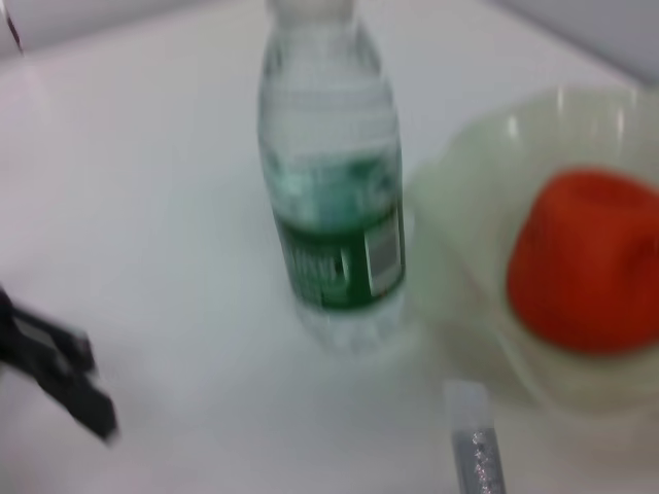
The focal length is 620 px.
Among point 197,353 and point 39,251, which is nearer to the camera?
point 197,353

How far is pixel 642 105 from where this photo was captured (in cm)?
34.4

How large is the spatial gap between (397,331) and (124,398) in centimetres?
14.1

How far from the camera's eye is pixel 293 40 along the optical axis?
225 millimetres

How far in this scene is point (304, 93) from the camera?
0.762ft

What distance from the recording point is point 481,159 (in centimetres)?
34.3

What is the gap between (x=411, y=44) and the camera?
54.6 centimetres

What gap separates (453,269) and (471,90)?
0.21m

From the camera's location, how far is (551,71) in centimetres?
48.9

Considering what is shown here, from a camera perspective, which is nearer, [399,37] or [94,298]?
[94,298]

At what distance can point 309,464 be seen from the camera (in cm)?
27.4

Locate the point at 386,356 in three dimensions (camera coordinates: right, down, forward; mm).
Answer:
(25, 54, 311)

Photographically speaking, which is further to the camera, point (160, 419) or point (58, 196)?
point (58, 196)

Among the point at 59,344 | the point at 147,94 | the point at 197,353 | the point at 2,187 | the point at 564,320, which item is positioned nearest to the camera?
the point at 59,344

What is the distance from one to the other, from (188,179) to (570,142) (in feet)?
0.82

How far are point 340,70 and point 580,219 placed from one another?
126 mm

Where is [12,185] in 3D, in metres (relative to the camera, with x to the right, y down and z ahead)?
(-0.235, -0.046, 0.457)

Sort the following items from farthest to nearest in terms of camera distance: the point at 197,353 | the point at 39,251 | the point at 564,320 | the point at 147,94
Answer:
1. the point at 147,94
2. the point at 39,251
3. the point at 197,353
4. the point at 564,320

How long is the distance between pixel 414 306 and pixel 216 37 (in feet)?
1.27

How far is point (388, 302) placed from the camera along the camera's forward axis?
298 millimetres

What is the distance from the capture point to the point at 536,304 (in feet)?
0.95

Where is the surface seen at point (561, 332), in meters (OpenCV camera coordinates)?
(0.101, 0.038, 0.283)

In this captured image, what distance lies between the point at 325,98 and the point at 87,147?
0.32 m
